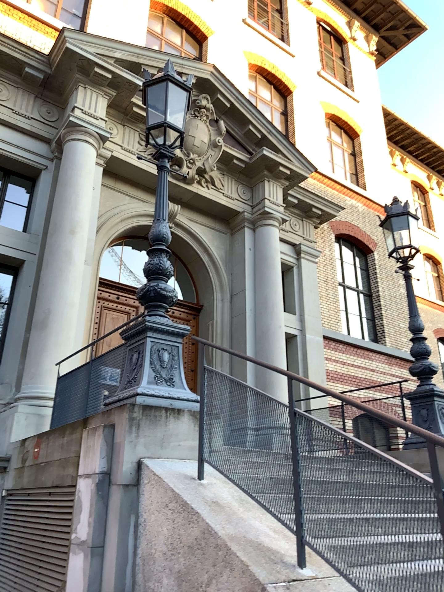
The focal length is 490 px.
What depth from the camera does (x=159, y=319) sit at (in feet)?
14.3

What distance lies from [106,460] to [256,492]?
1.20 metres

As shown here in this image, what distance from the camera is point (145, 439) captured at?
3.61 m

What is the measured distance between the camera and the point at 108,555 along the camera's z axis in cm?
329

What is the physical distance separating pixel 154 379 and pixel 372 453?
223 cm

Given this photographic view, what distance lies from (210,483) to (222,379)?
27.5 inches

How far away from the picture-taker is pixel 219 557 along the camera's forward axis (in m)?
2.57

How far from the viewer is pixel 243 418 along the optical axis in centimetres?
320

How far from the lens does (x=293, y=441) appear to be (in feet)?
8.91

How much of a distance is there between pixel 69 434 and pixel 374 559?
111 inches

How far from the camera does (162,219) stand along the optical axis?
4852mm

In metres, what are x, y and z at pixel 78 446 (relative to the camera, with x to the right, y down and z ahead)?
(-1.11, 1.22, 3.82)

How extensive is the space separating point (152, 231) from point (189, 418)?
187 centimetres

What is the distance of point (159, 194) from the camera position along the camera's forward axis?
16.0 ft

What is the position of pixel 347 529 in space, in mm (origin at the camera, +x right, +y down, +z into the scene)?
(574, 1094, 2242)

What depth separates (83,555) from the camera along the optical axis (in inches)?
131

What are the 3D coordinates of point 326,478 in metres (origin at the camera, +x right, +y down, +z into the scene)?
(0.52, 0.94, 2.44)
